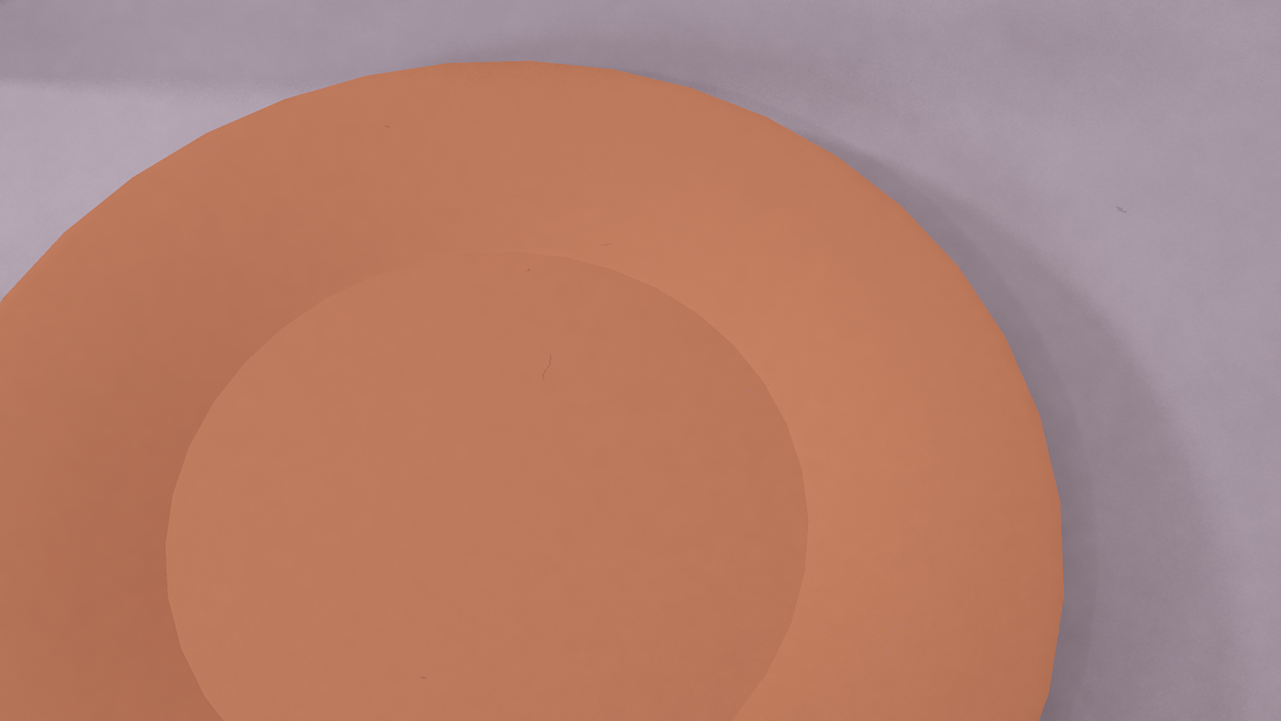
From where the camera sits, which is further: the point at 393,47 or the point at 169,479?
the point at 393,47

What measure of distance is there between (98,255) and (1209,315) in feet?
0.890

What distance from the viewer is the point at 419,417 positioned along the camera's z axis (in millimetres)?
323

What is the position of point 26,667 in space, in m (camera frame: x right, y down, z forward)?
(-0.124, 0.062, 0.281)

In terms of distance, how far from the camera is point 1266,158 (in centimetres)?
37.4

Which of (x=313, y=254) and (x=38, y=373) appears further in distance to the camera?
(x=313, y=254)

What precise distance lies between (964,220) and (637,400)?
10.2 cm

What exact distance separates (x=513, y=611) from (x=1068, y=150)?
0.641ft

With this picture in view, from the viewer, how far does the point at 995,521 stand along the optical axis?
299mm

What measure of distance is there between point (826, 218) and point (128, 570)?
180mm

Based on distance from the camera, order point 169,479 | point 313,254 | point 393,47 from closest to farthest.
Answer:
point 169,479 < point 313,254 < point 393,47

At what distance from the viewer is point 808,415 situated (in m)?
0.323

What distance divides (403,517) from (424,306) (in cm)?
5.7

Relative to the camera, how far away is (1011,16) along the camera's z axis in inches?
15.80

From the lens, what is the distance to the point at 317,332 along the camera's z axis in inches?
13.19

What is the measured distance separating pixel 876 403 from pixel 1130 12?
0.538 ft

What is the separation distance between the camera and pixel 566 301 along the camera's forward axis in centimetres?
34.1

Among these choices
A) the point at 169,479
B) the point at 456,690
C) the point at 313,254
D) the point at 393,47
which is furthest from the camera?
the point at 393,47

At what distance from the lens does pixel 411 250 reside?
0.347 metres

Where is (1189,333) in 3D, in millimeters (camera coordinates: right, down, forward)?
(135, -7, 343)

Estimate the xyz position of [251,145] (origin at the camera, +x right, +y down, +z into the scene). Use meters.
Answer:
(-0.098, -0.054, 0.350)

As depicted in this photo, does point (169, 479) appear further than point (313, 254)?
No

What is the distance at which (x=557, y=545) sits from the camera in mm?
306
